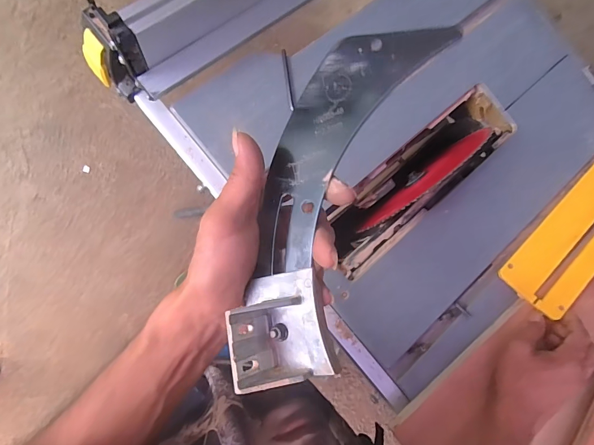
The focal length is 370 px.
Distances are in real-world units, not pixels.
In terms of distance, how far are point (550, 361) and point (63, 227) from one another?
136.5cm

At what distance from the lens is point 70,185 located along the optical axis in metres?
1.26

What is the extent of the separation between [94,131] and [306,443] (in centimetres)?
130.7

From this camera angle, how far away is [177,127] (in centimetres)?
47.3

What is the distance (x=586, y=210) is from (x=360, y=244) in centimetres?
35.4

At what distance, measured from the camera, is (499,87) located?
0.56 meters

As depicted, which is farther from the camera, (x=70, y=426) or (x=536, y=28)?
(x=536, y=28)

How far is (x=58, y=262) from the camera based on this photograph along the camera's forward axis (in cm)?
125.7

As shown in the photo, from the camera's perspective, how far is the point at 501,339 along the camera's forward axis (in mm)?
469

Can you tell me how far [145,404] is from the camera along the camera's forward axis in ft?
0.87

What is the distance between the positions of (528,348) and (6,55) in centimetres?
166.0

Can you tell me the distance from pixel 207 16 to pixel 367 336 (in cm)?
46.5

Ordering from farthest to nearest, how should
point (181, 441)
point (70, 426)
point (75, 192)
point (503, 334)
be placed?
point (75, 192)
point (503, 334)
point (181, 441)
point (70, 426)

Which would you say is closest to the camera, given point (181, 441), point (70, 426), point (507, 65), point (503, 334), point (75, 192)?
point (70, 426)

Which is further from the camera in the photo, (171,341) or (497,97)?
(497,97)

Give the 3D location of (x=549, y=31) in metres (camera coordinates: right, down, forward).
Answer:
(0.414, -0.313, 0.594)

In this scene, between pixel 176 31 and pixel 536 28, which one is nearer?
pixel 176 31

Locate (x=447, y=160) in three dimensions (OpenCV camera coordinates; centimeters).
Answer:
(22.3, -9.1, 54.0)

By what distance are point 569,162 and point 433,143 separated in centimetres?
20.9

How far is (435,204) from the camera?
531 mm

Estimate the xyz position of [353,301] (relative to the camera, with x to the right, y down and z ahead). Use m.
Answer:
(0.075, 0.104, 0.482)

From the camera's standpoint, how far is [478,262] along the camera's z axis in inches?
20.60

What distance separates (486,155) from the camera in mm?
541
